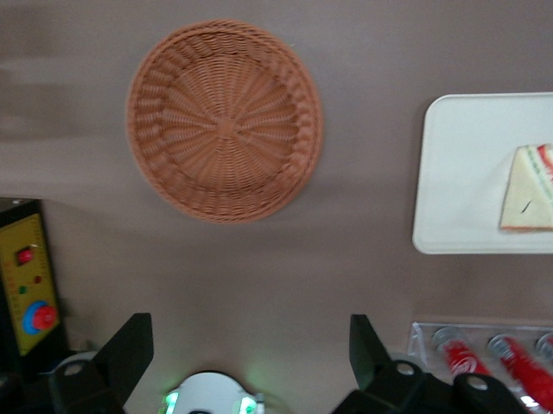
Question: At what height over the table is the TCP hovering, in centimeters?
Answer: Approximately 42.2 centimetres.

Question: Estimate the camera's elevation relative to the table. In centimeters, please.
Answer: Approximately 56.2 centimetres.

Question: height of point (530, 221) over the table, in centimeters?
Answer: Approximately 3.3 centimetres.

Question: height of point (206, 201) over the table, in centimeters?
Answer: Approximately 3.1 centimetres.

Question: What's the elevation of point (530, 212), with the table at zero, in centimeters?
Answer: Approximately 3.3 centimetres.

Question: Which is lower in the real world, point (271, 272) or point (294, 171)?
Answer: Point (271, 272).

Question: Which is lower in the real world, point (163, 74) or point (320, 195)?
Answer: Point (320, 195).

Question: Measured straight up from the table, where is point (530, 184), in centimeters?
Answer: Approximately 2.7 centimetres.

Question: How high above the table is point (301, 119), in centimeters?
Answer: Approximately 3.0 centimetres.

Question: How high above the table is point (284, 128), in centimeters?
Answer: Approximately 1.5 centimetres.

